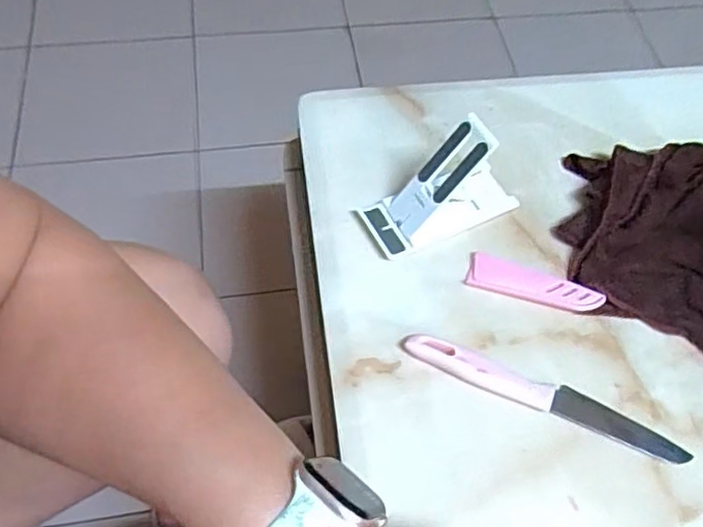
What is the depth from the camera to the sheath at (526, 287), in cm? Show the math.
Edge pixels: (468, 267), (603, 306)
Physical size across the line of sight ≈ 10.2 cm
Size in the image = sqrt((603 - 468)^2 + (306 - 267)^2) = 141 px
Focal length ≈ 640 px
Distance = focal length * physical size / size in the image = 640 * 10.2 / 141 = 46.3 cm
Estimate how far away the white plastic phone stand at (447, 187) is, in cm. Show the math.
Edge pixels: (376, 246), (498, 142)
Physical size across the line of sight ≈ 11.8 cm
Size in the image = sqrt((498 - 376)^2 + (246 - 142)^2) = 160 px
Distance = focal length * physical size / size in the image = 640 * 11.8 / 160 = 47.2 cm
